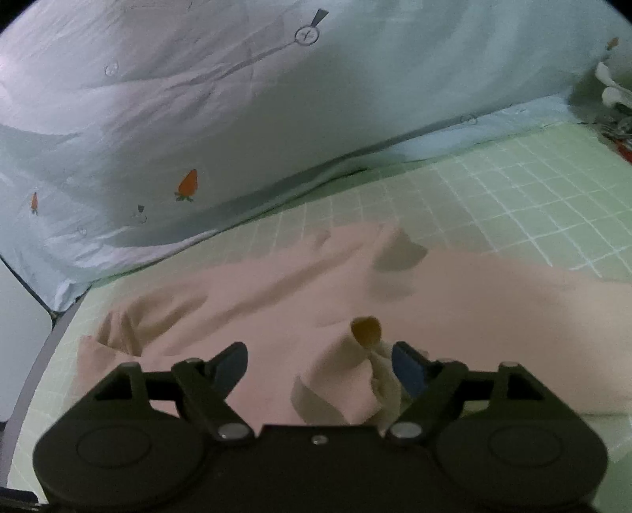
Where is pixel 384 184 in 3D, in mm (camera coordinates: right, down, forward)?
(75, -108, 337)

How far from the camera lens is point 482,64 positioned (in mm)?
296

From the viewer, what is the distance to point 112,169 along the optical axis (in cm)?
34.6

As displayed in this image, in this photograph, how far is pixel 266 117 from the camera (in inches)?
13.00

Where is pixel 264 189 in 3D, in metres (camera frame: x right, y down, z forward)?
(-0.083, -0.121, 0.404)

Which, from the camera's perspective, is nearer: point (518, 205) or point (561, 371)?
point (561, 371)

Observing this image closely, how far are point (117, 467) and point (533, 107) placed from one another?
0.589 metres

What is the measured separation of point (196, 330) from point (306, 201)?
0.217 metres

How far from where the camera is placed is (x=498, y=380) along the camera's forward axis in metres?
0.071

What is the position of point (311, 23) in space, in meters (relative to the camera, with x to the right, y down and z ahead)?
(-0.013, -0.291, 0.250)

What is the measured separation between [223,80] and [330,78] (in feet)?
0.430

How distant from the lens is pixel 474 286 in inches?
7.11

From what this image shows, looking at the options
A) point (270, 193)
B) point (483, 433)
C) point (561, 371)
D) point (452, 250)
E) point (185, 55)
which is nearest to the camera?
point (483, 433)

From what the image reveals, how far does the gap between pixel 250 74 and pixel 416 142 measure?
0.240 meters

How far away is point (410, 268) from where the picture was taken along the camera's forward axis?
215 millimetres

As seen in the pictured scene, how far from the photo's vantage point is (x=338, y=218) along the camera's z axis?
315 mm

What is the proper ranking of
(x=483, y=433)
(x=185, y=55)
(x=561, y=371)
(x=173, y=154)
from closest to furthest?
1. (x=483, y=433)
2. (x=561, y=371)
3. (x=185, y=55)
4. (x=173, y=154)

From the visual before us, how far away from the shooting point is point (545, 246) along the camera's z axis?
17.5 cm

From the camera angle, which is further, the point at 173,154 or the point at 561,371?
the point at 173,154

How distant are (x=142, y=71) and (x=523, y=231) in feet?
1.525

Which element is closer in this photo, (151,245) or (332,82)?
(332,82)

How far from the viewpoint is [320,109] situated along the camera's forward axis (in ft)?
1.096

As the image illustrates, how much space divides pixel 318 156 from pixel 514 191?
0.255 m
